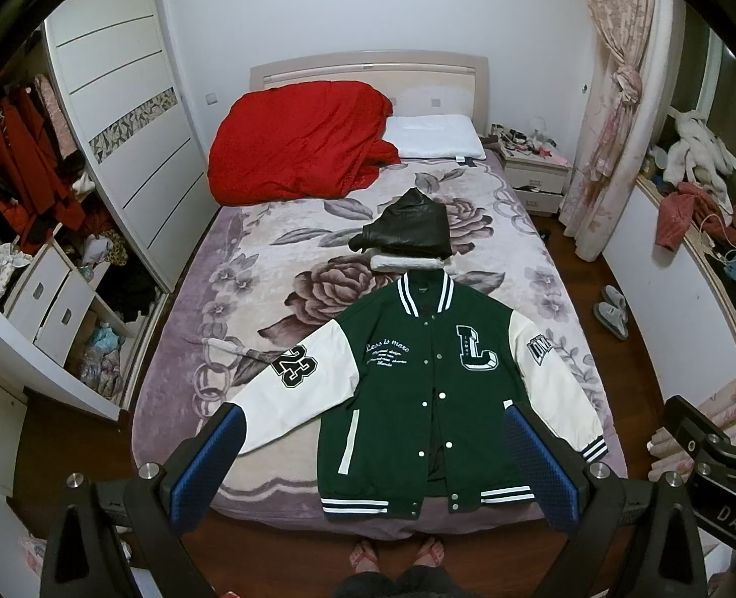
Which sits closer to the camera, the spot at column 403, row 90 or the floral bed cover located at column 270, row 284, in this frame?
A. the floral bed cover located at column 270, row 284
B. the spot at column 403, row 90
A
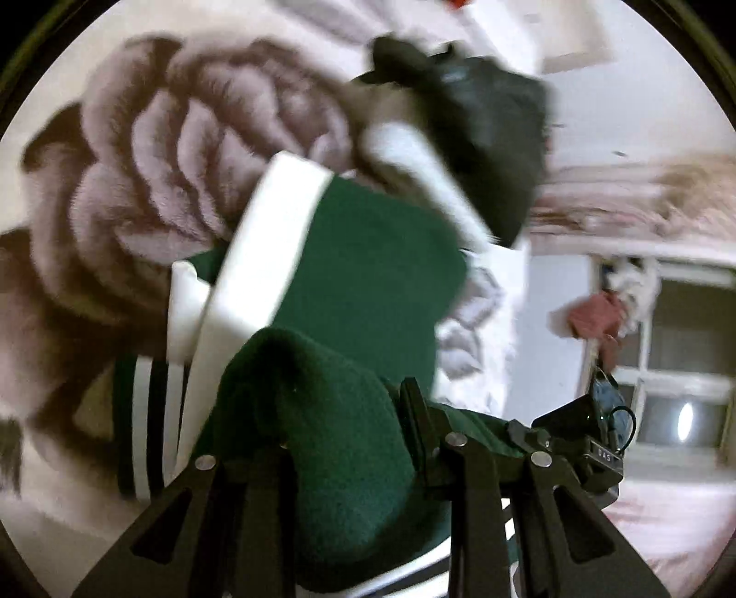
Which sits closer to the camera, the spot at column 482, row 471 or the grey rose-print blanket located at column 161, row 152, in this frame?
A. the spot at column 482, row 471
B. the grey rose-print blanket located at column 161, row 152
A
